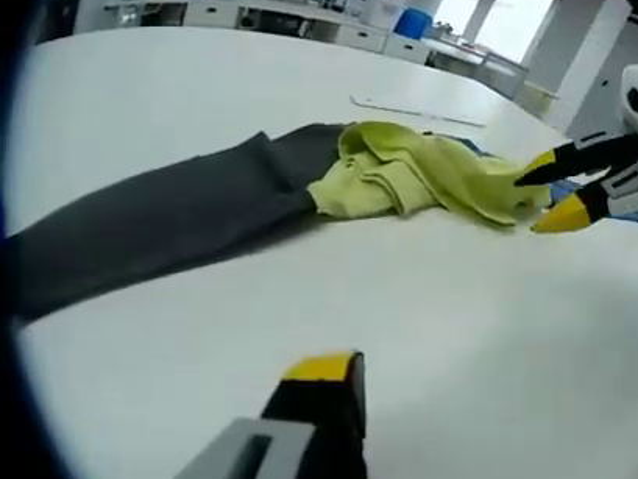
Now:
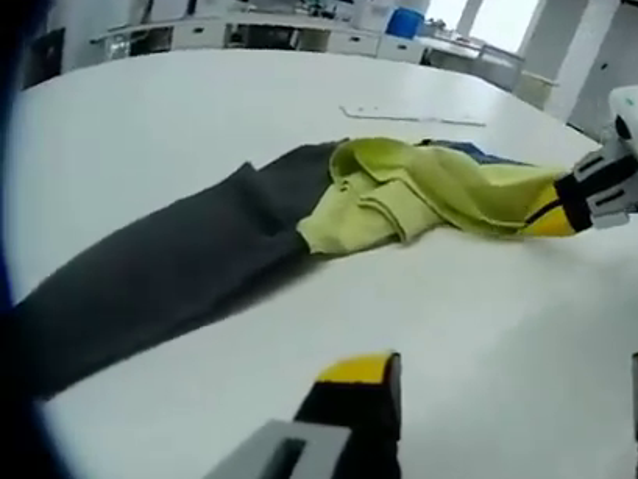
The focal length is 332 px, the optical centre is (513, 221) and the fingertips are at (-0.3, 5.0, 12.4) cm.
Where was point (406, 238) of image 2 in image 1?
[404, 212]
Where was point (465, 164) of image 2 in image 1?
[464, 154]
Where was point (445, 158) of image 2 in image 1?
[446, 147]
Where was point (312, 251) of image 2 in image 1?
[318, 212]
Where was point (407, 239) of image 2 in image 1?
[405, 213]
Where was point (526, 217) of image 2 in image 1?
[514, 209]
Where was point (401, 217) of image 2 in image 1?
[401, 193]
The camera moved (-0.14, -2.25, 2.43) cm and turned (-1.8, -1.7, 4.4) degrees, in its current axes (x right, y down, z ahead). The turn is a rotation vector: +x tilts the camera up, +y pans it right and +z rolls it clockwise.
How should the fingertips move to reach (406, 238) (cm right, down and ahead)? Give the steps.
Same point in image 1: (404, 212)
Lens distortion: small
With the camera's turn undone = (404, 212) rotated by (1.8, 1.7, -4.4) degrees = (414, 210)
Shift in y = 210 − 238 = -28 px
Pixels from centre = 210 − 221 = -11 px
Depth = (focal length × move down − pixels from centre × move ahead) / shift = (332 × (-2.25) − (-11) × 2.43) / (-28) = (-747 − (-26.73)) / (-28) = -720.27 / (-28) = 25.7 cm
Right of the camera ≈ -8.6 cm
Down from the camera ≈ 1.4 cm
Offset = (right, down, depth) − fingertips = (-8.6, 1.4, 25.7) − (-0.3, 5.0, 12.4) = (-8.3, -3.6, 13.3) cm
If I closed now, would that point be between the fingertips? no
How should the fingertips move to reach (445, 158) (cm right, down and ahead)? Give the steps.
Same point in image 1: (446, 147)
Lens distortion: too large to triangulate
Depth by eye ≈ 30.0 cm
Right of the camera ≈ -6.4 cm
Down from the camera ≈ -5.9 cm
Offset = (right, down, depth) − fingertips = (-6.4, -5.9, 30.0) − (-0.3, 5.0, 12.4) = (-6.1, -10.9, 17.6) cm
If I closed now, would that point be between the fingertips? no
